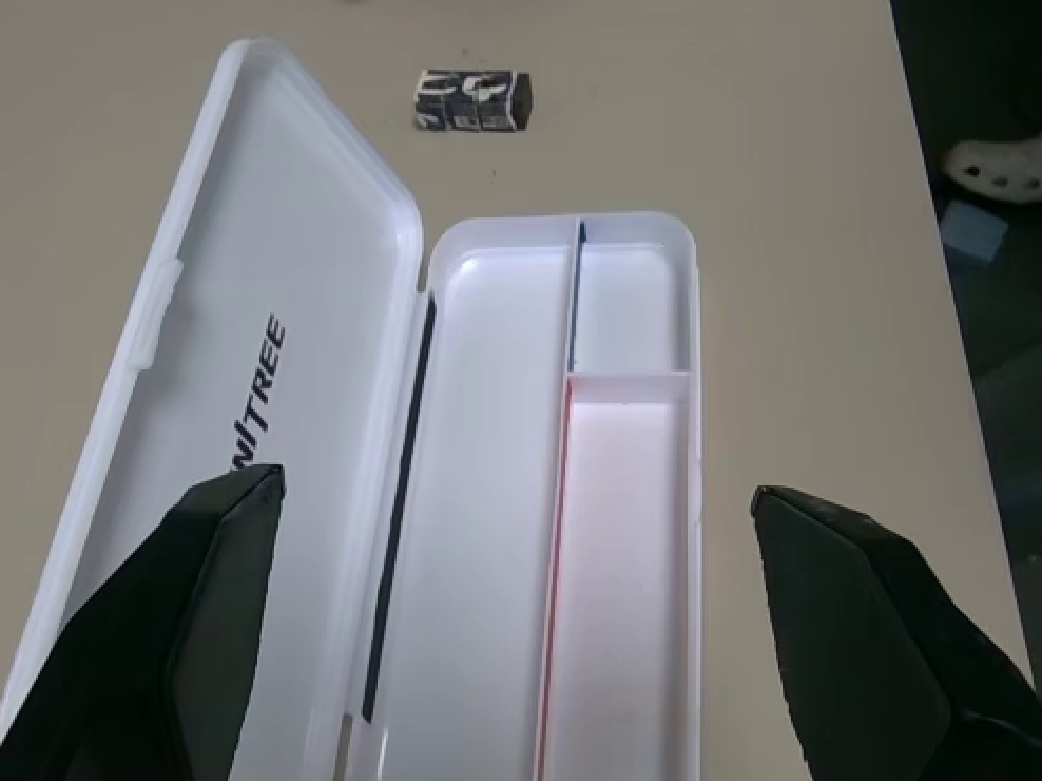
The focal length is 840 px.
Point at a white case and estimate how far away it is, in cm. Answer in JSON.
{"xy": [511, 623], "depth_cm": 23.0}
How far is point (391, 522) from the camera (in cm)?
24.7
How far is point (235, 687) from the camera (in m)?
0.102
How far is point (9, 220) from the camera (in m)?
0.355
